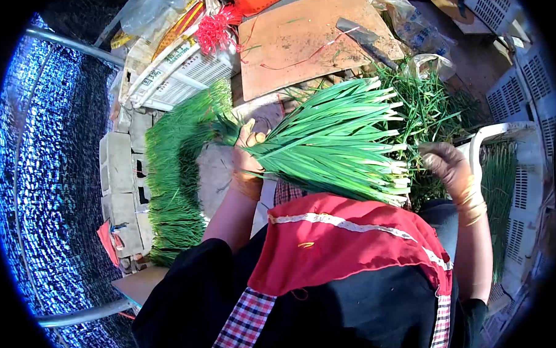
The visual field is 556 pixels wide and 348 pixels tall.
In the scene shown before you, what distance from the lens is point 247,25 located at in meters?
0.608

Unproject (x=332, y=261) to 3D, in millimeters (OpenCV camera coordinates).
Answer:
(45, 73, 141)

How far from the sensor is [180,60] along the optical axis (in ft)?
2.053

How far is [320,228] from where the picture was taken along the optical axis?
0.587 ft

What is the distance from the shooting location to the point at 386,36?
1.309 ft

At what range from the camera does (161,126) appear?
1.036 meters

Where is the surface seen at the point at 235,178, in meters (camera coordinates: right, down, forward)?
(-0.085, 0.009, 0.371)

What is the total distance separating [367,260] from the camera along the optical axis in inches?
4.92

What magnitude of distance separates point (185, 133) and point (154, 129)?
358 millimetres

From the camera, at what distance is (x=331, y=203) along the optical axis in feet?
0.674

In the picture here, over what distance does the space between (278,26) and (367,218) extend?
70.9 cm

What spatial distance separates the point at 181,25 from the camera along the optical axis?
2.414ft

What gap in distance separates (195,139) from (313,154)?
0.812 metres

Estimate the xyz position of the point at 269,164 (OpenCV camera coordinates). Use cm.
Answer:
(-1.5, -1.8, 35.2)

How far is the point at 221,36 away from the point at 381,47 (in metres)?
0.542

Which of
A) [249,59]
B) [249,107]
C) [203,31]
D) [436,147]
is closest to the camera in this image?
[436,147]

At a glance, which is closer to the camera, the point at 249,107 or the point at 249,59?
the point at 249,59

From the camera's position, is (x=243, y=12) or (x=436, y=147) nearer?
(x=436, y=147)

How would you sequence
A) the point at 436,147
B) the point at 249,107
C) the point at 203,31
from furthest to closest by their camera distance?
the point at 249,107 > the point at 203,31 > the point at 436,147

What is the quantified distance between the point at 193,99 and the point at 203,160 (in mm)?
345

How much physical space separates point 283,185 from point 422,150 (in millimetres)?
282

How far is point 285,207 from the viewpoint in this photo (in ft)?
0.750

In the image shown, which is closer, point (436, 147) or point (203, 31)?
point (436, 147)
